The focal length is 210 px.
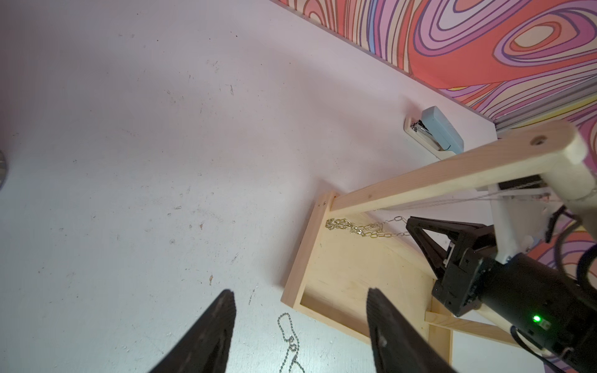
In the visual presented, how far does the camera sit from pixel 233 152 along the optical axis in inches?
11.98

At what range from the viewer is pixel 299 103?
373 mm

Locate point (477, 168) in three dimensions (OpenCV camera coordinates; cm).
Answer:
(13.0, -1.1, 15.3)

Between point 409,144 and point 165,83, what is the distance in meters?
0.475

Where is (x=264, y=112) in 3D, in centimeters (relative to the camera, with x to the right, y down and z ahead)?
(-5.6, -10.9, 34.0)

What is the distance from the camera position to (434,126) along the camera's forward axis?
1.446ft

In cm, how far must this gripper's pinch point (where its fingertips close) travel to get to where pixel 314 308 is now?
23.6

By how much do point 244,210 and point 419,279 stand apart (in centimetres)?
34.7

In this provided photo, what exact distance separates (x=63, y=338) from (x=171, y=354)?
0.249 meters

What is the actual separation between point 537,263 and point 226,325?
0.257 m

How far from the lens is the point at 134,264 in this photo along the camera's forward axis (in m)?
0.231

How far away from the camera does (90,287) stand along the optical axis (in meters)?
0.212

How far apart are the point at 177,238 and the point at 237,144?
0.141 metres

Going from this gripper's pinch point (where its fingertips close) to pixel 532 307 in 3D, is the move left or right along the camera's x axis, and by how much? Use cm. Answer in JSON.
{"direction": "right", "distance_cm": 18.6}

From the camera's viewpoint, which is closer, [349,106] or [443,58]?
[349,106]

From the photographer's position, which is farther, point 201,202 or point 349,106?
point 349,106

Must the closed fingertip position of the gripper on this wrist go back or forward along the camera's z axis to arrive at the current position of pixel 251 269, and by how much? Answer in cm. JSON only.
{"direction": "forward", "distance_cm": 18.4}

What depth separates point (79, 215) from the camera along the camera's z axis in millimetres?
222

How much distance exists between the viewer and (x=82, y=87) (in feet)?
0.810

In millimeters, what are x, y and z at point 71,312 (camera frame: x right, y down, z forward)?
(-223, 118, 204)

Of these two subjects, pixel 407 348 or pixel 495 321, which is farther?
pixel 495 321

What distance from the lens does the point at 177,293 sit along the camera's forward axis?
0.241 metres

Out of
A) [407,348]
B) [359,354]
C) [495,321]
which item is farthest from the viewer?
[359,354]

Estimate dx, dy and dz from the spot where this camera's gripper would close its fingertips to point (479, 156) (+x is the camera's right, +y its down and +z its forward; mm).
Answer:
(135, -69, 60)

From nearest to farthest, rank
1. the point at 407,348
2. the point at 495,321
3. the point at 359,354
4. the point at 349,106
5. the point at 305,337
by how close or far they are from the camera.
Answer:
the point at 407,348, the point at 495,321, the point at 305,337, the point at 359,354, the point at 349,106

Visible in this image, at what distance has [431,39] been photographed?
0.487 metres

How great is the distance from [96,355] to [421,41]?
0.737 meters
